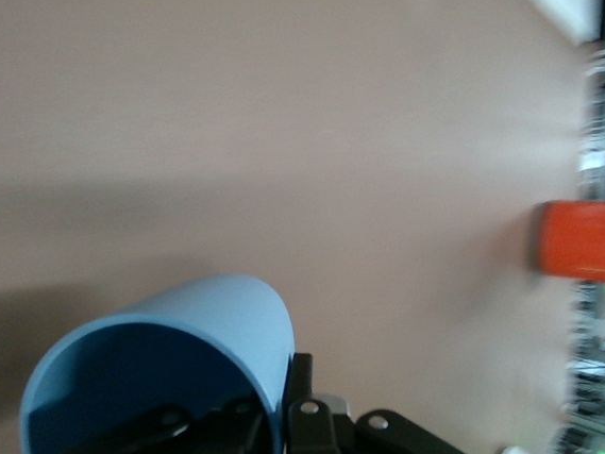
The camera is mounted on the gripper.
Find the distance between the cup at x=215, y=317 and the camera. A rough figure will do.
approx. 126 mm
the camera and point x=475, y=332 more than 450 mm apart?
yes
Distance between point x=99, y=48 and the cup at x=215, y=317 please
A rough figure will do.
approx. 207 mm
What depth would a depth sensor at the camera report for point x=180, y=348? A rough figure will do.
approx. 195 mm
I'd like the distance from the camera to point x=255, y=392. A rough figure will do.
approx. 126 mm
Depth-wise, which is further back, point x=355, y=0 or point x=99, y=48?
point x=355, y=0
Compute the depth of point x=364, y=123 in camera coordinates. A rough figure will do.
approx. 435 mm
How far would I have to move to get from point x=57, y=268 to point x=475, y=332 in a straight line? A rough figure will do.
approx. 642 mm
